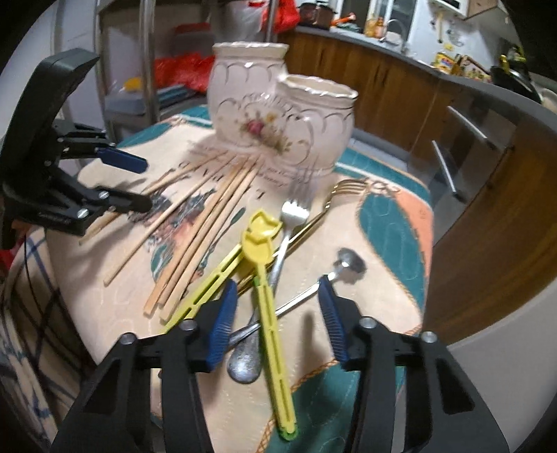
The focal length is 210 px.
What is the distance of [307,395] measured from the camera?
0.324 feet

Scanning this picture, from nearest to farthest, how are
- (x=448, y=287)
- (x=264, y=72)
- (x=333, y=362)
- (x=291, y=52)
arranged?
(x=333, y=362) < (x=264, y=72) < (x=448, y=287) < (x=291, y=52)

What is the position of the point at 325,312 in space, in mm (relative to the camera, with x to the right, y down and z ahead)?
(23, 41, 100)

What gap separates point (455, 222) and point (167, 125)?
2.522ft

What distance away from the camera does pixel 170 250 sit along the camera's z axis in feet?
0.49

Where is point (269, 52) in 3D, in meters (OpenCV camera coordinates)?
(-0.009, -0.173, 0.156)

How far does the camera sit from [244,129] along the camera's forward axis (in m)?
0.21

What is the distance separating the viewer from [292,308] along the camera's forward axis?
13.6 centimetres

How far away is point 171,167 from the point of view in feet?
0.71

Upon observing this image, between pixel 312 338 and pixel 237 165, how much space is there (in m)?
0.19

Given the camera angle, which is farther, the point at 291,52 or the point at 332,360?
the point at 291,52

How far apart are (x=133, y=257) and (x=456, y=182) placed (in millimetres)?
859

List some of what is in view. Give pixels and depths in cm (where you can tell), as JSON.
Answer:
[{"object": "gold fork", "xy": [328, 205], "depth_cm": 19.2}, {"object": "steel fork", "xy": [289, 227], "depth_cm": 17.3}, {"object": "steel spoon", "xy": [334, 275]}]

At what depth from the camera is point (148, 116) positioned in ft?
1.31

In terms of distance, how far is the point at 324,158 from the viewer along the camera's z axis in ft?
0.67

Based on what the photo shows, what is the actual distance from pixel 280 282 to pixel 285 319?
27mm

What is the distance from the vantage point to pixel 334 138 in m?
0.19

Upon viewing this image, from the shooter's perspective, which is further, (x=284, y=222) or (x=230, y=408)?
(x=284, y=222)
